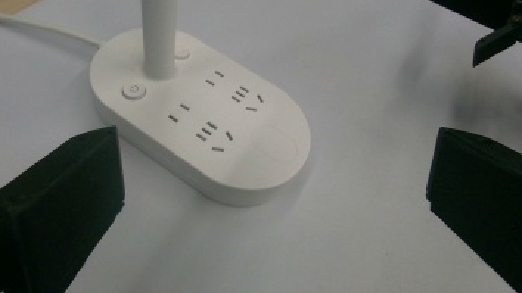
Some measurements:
[INFO] gripper opening for the power strip at (213, 121) (cm): 10.0
[INFO] the power strip at (213, 121) len (cm): 17.3
[INFO] estimated depth of the power strip at (213, 121) (cm): 22.8
